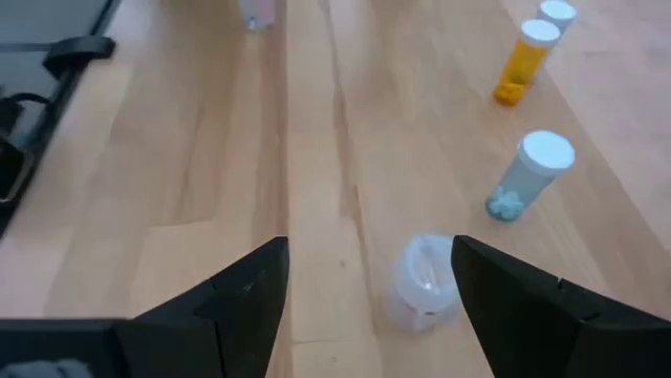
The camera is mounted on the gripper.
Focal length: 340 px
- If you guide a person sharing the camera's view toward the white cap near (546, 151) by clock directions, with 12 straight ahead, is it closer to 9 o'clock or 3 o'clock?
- 3 o'clock.
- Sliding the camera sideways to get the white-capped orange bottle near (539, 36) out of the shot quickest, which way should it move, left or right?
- Left.
